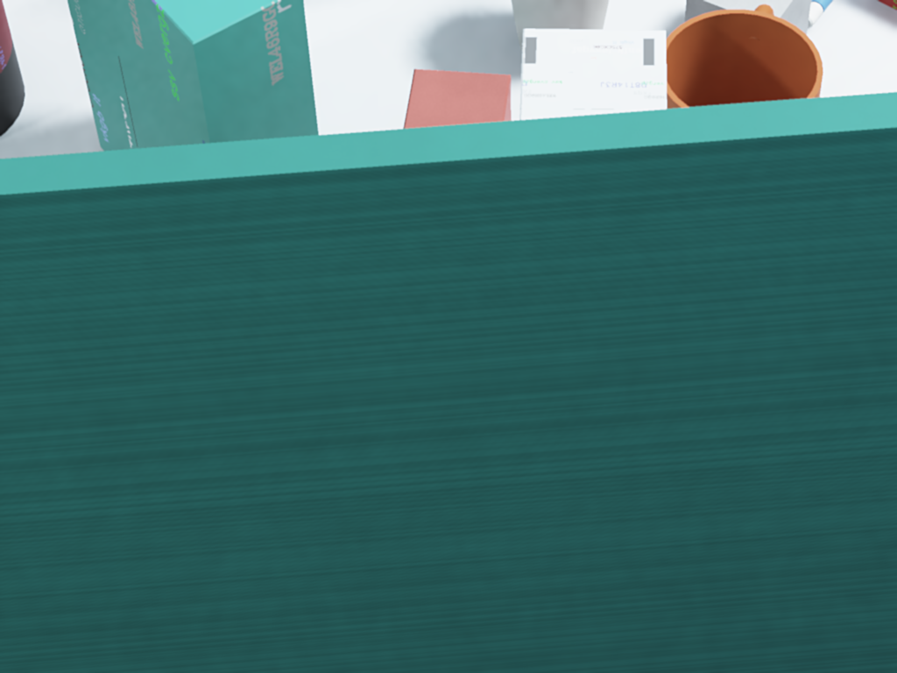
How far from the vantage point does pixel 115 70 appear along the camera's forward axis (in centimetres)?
113.9

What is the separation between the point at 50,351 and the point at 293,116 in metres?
0.18

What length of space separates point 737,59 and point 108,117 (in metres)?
0.34

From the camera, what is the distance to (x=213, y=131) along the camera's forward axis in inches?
41.76

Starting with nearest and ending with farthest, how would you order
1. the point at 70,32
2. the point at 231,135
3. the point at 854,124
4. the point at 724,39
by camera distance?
the point at 854,124 → the point at 231,135 → the point at 724,39 → the point at 70,32

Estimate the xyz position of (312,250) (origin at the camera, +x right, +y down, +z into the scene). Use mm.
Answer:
(-58, -37, 946)

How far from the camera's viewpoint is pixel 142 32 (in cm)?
106.8

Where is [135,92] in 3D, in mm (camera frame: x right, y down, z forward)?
(-159, -124, 1128)

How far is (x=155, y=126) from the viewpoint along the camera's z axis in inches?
44.40

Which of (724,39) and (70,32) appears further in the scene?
(70,32)

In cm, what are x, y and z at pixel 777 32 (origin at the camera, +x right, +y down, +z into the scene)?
(16.9, -15.6, 114.2)

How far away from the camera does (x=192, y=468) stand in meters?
1.07

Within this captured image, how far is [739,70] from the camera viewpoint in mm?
1173

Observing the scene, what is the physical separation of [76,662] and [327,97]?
0.34 metres

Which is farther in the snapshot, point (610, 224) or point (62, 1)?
point (62, 1)

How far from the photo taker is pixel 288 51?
105.5cm

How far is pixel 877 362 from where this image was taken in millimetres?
1039

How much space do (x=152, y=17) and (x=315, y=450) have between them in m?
0.22

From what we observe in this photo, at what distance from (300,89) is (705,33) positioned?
0.22m

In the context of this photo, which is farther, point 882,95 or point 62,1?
point 62,1

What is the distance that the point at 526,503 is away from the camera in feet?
3.65

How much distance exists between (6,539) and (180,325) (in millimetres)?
191

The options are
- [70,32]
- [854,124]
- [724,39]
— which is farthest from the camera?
[70,32]
